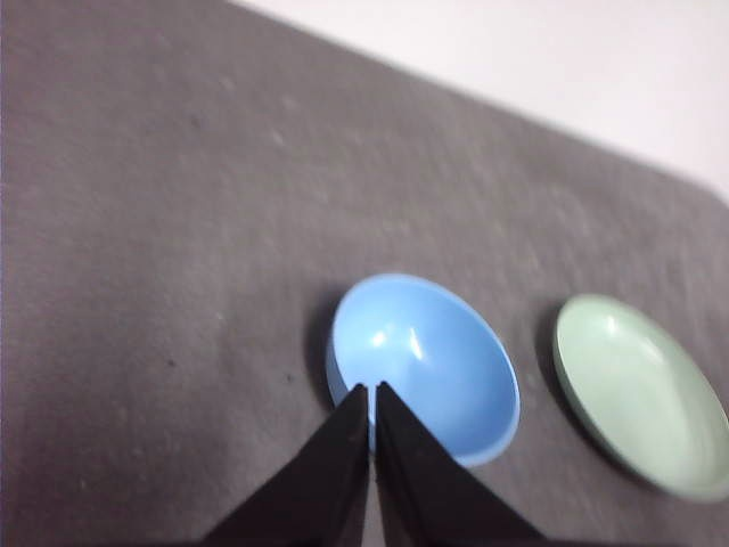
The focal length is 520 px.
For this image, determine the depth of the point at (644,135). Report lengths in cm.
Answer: ~93.7 cm
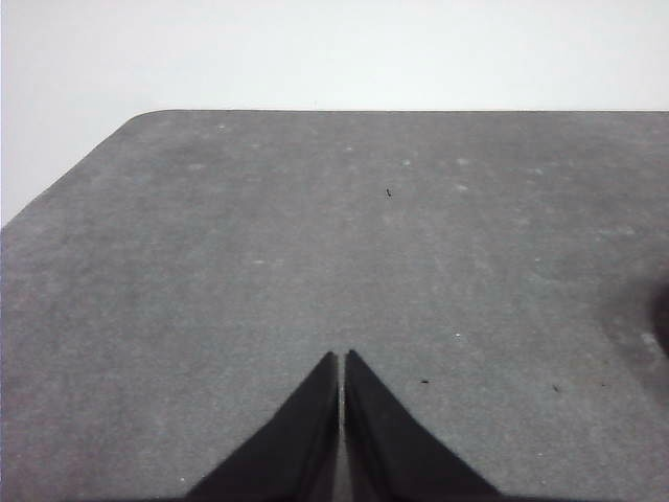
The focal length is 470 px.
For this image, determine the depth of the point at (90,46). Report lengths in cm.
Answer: ~63.3 cm
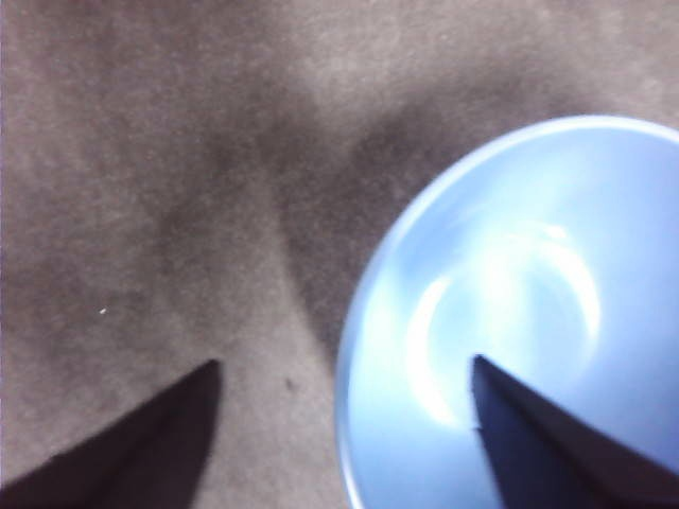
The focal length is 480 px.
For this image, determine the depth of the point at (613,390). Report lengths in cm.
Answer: ~16.3 cm
